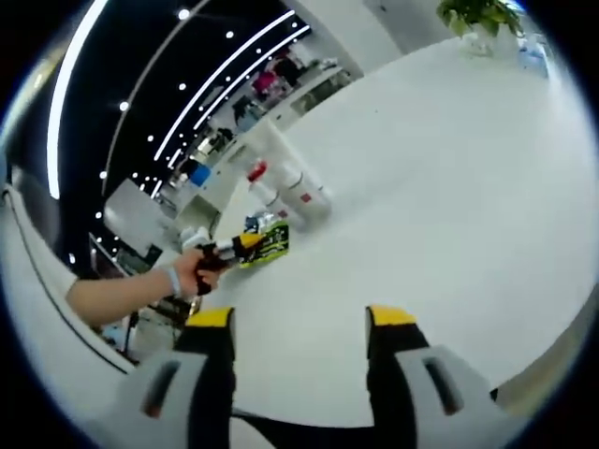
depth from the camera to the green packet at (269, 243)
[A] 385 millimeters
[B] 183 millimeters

A

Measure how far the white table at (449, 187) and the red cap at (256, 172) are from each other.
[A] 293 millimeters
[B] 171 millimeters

A

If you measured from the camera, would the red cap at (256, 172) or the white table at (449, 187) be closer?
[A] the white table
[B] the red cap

A

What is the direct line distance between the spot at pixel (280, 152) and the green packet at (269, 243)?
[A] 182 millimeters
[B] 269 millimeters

A

